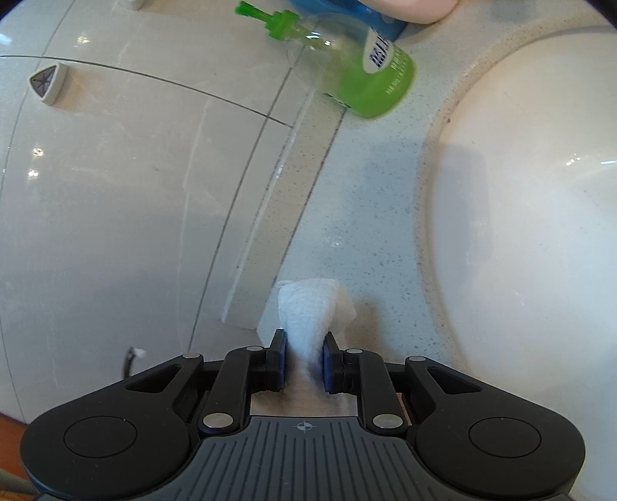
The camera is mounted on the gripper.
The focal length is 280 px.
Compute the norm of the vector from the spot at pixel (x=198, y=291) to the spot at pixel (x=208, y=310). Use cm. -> 3.0
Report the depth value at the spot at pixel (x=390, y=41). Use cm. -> 19.3
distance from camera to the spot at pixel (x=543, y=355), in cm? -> 12.6
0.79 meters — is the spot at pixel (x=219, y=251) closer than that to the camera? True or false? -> True.
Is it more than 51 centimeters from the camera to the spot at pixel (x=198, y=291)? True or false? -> False.
